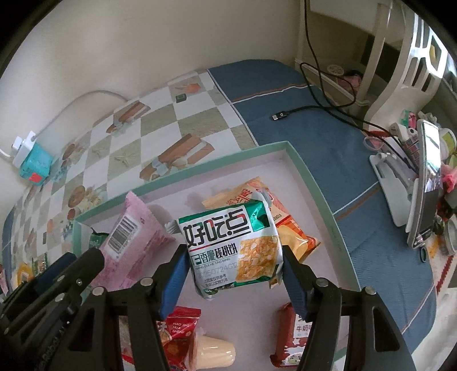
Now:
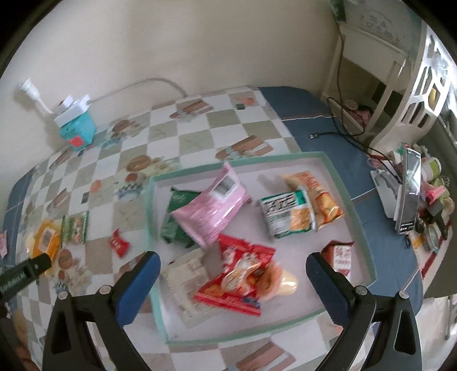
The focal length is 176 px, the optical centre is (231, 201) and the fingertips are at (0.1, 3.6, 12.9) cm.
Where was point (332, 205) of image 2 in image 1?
[296, 238]
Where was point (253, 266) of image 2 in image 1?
[164, 341]
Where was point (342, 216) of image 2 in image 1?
[321, 245]
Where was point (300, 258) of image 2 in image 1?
[248, 320]
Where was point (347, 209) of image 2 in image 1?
[329, 230]
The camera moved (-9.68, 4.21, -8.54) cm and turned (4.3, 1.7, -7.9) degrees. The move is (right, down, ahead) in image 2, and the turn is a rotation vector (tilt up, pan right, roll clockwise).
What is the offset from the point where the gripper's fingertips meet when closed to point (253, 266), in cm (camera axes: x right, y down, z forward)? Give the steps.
Match in image 1: (164, 341)
Lens distortion: too large to triangulate
Estimated depth ≈ 17.3 cm
Right of the camera ≈ 2.2 cm
Down from the camera ≈ 6.8 cm
From the fingertips = (right, down, depth) − fingertips = (2.2, 6.8, 17.3) − (0.1, 3.6, 12.9) = (2.1, 3.2, 4.4) cm
Would the fingertips close on that exact spot? no
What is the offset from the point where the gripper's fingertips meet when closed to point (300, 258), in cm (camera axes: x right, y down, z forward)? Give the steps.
Match in image 1: (248, 320)
Lens distortion: too large to triangulate
Estimated depth ≈ 21.5 cm
Right of the camera ≈ 9.2 cm
Down from the camera ≈ 7.8 cm
From the fingertips = (right, down, depth) − fingertips = (9.2, 7.8, 21.5) − (0.1, 3.6, 12.9) = (9.1, 4.2, 8.6) cm
Would the fingertips close on that exact spot? no
